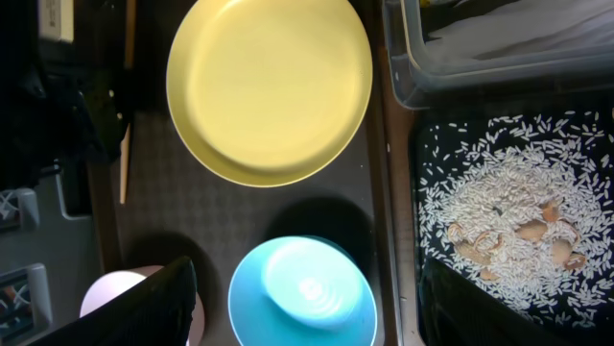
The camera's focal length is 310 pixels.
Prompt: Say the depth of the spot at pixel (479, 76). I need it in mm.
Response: 228 mm

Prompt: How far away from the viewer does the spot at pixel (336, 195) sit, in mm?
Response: 275 mm

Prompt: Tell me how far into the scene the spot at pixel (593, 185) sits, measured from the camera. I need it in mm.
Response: 230 mm

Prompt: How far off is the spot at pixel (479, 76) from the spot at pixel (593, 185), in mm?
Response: 118 mm

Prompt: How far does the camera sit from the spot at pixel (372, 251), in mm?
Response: 271 mm

